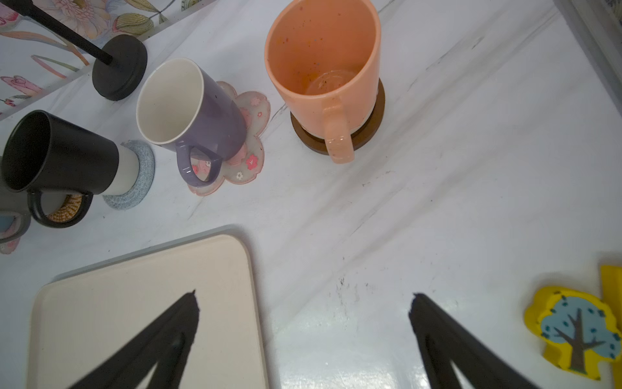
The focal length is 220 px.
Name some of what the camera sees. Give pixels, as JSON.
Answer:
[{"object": "yellow tree-shaped tag", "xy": [575, 333]}]

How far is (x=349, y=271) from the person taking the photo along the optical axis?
22.5 cm

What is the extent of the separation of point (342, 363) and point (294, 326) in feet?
0.184

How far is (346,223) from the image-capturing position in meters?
0.234

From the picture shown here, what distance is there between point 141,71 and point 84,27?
15.4 cm

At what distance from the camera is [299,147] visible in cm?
26.6

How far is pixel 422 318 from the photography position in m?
0.088

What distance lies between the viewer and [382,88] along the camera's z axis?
237mm

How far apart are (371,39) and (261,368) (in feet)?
1.005

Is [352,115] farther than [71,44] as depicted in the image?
No

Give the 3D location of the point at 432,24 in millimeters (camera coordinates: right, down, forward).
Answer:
(146, -167, 244)

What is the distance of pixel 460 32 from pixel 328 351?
0.342 m

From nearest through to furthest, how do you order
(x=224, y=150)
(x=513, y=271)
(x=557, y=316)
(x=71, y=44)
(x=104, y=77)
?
(x=557, y=316), (x=513, y=271), (x=224, y=150), (x=104, y=77), (x=71, y=44)

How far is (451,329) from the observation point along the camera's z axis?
7.2 centimetres

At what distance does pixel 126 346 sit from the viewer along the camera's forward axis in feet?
0.215

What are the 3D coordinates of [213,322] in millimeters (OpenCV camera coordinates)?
(-105, 153, 256)

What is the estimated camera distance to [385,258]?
218mm

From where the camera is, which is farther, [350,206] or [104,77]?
[104,77]
